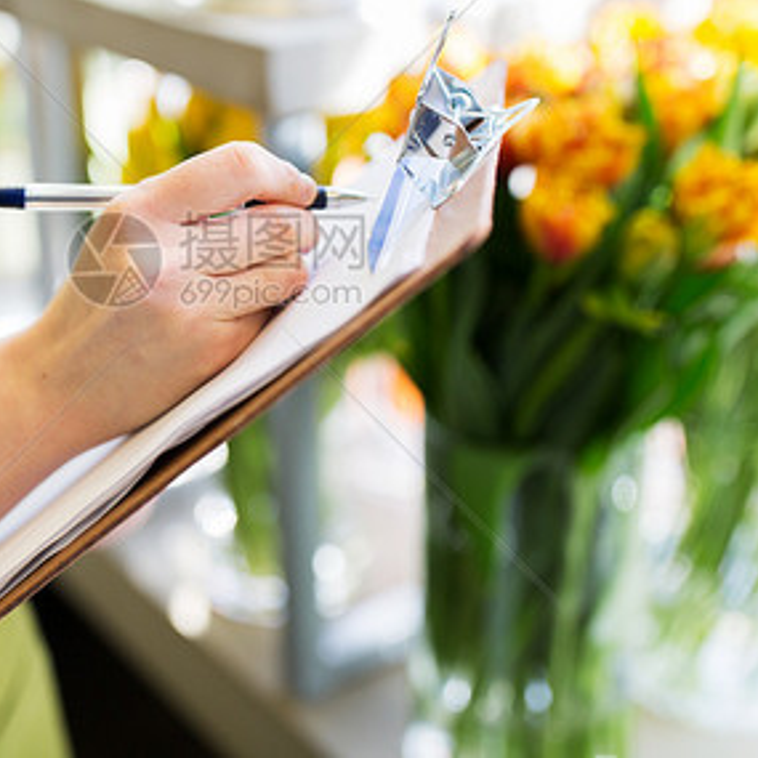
Q1. What's the depth of the metal clip of clipboard in this frame?
(a) 125 centimetres
(b) 65 centimetres
A1. b

